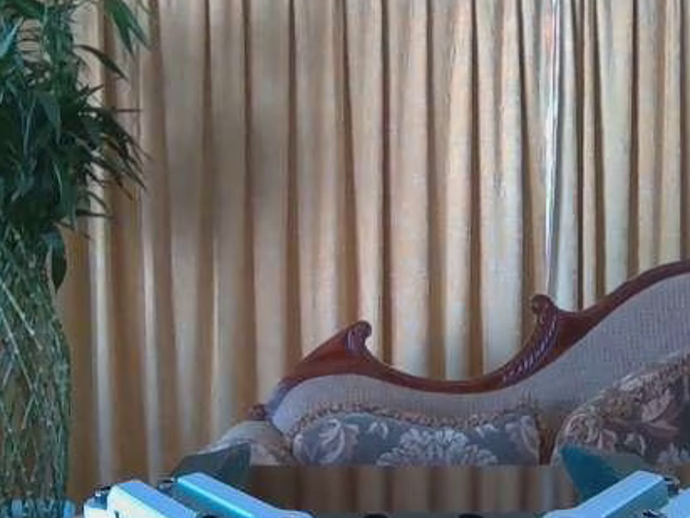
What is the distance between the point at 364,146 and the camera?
256.7 centimetres

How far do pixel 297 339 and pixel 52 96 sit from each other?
49.05 inches

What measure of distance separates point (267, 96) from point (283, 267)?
0.660 m

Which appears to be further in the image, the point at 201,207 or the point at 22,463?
the point at 201,207

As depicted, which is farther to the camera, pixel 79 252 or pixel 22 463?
pixel 79 252

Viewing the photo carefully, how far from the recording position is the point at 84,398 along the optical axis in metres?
2.604

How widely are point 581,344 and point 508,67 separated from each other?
3.713ft

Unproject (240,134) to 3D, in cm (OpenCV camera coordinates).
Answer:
(-40.1, -47.5, 260.3)

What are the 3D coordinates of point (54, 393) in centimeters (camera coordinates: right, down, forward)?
(-86.4, 40.1, 197.3)

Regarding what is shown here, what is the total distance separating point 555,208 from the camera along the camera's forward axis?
2.506m

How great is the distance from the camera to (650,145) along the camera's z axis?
8.295ft

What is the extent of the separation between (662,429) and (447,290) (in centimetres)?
103.0

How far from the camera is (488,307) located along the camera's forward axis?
99.49 inches

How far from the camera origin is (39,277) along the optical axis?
1987 millimetres

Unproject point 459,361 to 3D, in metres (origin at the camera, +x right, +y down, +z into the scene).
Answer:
(0.448, 0.400, 2.540)

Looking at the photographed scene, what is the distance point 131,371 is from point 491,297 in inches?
56.62

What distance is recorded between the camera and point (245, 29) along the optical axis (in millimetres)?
2602

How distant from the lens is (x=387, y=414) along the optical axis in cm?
180.0

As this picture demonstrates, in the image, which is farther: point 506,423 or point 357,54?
point 357,54

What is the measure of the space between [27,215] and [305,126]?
107.8 cm

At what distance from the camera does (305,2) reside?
101.96 inches
